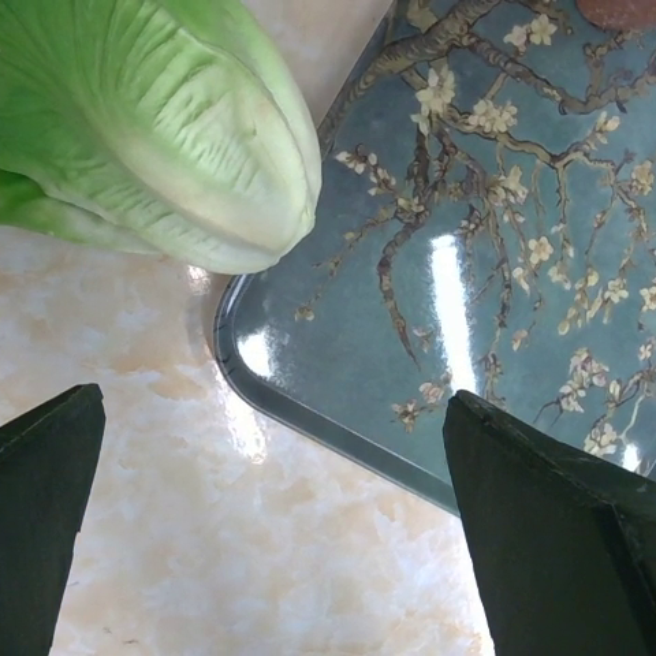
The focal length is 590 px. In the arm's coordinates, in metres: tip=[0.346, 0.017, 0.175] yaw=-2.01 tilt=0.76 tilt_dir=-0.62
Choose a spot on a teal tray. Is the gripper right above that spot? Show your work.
Teal tray: pixel (545, 263)
Going straight down, the gripper lands at: (218, 332)
Error right in the picture: about 0.184 m
Error up in the picture: about 0.034 m
Picture right, in the arm's axes = (cos(yaw), sin(yaw)) = (cos(-2.01), sin(-2.01)) = (-0.425, -0.905)
Picture up, in the arm's axes = (-sin(yaw), cos(yaw)) = (0.905, -0.425)
Move = error right * picture right + error up * picture up = 0.184 * (-0.425, -0.905) + 0.034 * (0.905, -0.425) = (-0.047, -0.181) m
Target = tip + move = (0.346, 0.017) + (-0.047, -0.181) = (0.299, -0.164) m
Distance to move = sqrt((-0.047)^2 + (-0.181)^2) = 0.187 m
Lined up (within 0.02 m)? 0.187 >= 0.02, so no
